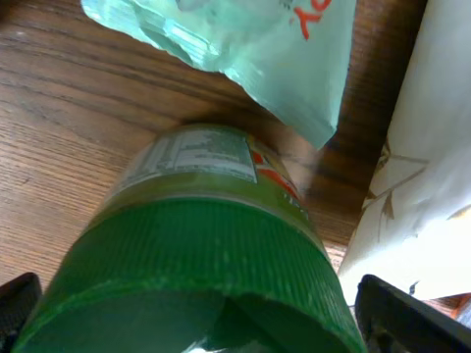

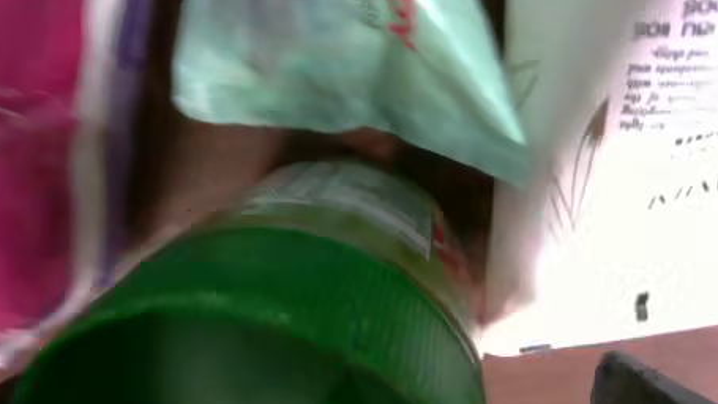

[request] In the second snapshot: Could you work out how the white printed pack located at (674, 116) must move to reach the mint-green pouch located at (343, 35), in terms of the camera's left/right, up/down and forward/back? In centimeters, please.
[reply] left by 5.5, up by 1.4 and forward by 0.2
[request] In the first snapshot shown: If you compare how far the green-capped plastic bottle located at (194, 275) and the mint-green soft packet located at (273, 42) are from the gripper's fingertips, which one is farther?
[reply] mint-green soft packet
